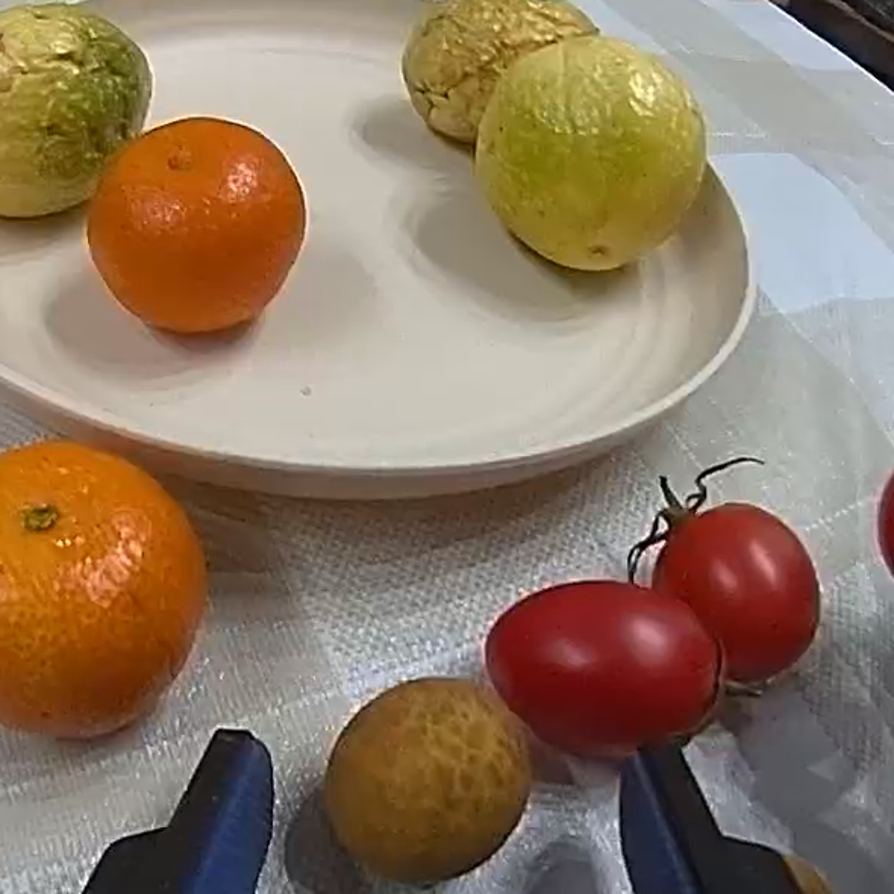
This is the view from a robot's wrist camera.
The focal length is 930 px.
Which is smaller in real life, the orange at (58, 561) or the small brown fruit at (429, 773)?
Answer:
The small brown fruit.
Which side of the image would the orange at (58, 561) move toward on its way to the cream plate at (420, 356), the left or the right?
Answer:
Right.
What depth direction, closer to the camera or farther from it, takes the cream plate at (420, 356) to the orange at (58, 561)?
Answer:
Closer.
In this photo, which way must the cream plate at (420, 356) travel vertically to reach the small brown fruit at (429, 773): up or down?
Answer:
Down.
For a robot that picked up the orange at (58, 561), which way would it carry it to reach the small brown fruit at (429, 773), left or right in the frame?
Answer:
Right.
